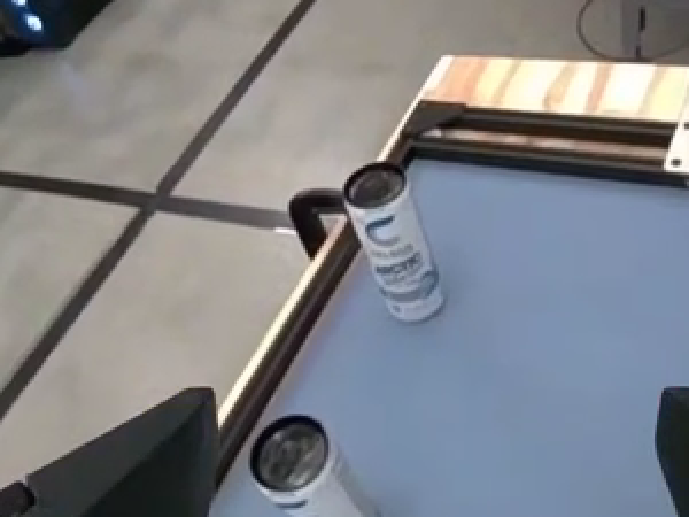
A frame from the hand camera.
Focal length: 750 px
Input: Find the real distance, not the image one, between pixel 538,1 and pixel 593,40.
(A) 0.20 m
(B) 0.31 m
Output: B
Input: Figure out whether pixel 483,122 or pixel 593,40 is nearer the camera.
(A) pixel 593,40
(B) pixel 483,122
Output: B
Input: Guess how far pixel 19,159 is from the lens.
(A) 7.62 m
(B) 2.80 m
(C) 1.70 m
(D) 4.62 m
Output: B
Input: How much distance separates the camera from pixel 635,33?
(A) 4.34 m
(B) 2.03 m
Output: B
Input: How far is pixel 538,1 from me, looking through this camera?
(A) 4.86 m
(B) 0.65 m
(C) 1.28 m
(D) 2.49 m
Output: D
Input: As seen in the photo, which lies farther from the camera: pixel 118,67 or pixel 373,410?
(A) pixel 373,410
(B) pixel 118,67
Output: B
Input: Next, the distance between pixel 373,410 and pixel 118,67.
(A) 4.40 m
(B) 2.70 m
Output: B
